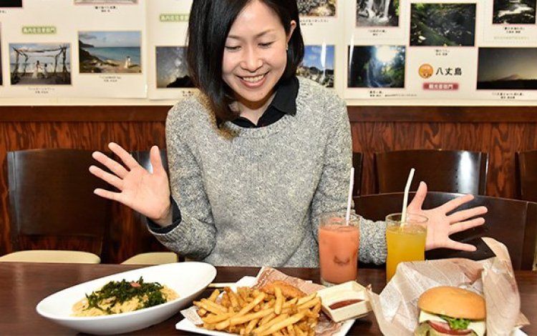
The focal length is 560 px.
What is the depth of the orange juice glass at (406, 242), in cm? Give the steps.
Edge pixels: (389, 214), (389, 281)
Actual size ≈ 16.2 cm
Size in the image = 281 − 214 = 67 px
Depth = focal length × actual size ÷ size in the image = 560 × 16.2 ÷ 67 = 135.4 cm
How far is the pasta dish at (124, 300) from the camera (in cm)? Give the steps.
Edge pixels: (72, 308), (177, 294)
Actual size ≈ 22.4 cm
Size in the image = √((177 − 72)² + (308 − 294)²) = 106 px
Depth = focal length × actual size ÷ size in the image = 560 × 22.4 ÷ 106 = 118.3 cm
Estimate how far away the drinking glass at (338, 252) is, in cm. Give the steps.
Edge pixels: (338, 211), (338, 284)
Actual size ≈ 17.4 cm
Size in the image = 284 − 211 = 73 px
Depth = focal length × actual size ÷ size in the image = 560 × 17.4 ÷ 73 = 133.5 cm
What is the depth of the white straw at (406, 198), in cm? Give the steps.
Edge pixels: (412, 167), (401, 224)
Actual size ≈ 13.8 cm
Size in the image = √((412 − 401)² + (224 − 167)²) = 58 px
Depth = focal length × actual size ÷ size in the image = 560 × 13.8 ÷ 58 = 133.2 cm
